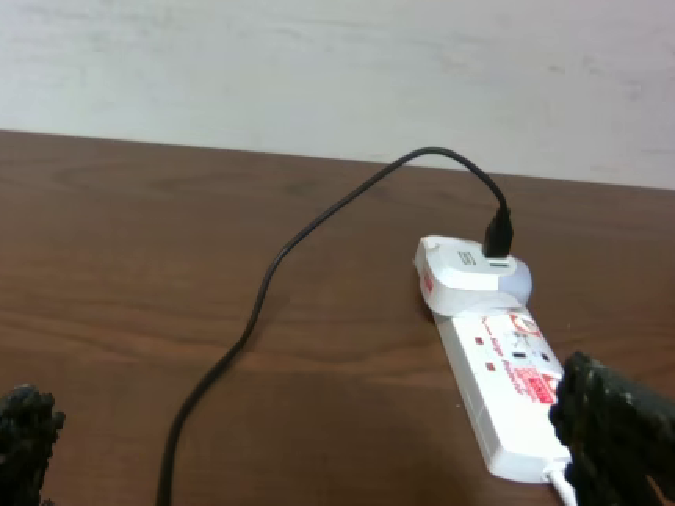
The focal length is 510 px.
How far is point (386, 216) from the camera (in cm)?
51.0
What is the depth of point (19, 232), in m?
0.43
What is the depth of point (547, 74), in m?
0.57
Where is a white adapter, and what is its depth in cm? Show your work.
Pixel: (475, 287)
Edges: (461, 240), (544, 481)
Size in pixels = √((544 - 461)² + (481 - 240)²) = 255 px
Physical size ≈ 15.6 cm
Depth = focal length · physical size / size in pixels = 510 · 15.6 / 255 = 31.2 cm
